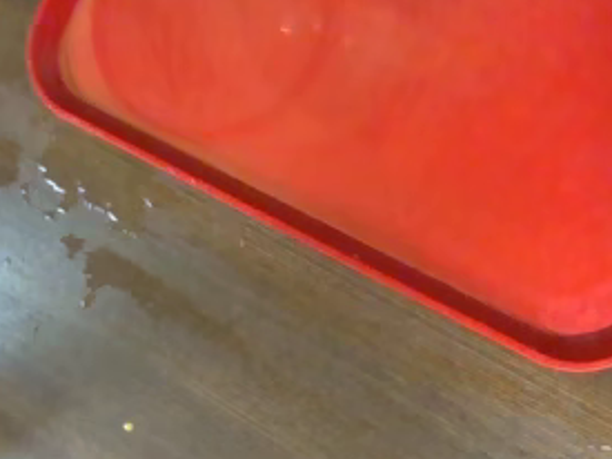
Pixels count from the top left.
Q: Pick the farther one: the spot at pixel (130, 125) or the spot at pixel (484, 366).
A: The spot at pixel (130, 125).
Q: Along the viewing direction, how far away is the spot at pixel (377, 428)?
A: 41 cm.
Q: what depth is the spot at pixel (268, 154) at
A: 44 cm.
